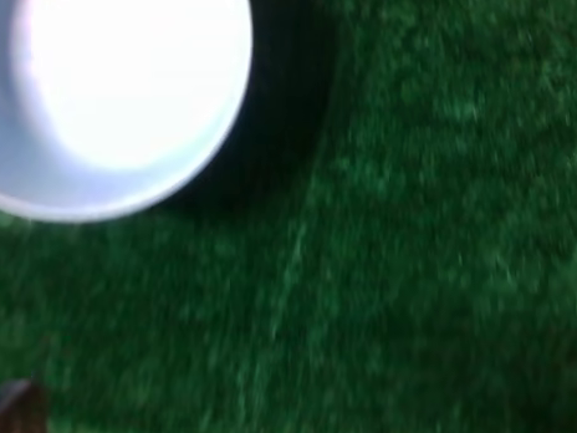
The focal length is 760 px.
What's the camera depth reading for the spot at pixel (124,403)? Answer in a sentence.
The scene depth at the spot at pixel (124,403) is 31.5 centimetres.
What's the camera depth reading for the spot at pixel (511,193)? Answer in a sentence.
The scene depth at the spot at pixel (511,193) is 29.4 centimetres.
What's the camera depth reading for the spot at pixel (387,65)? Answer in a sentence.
The scene depth at the spot at pixel (387,65) is 28.2 centimetres.
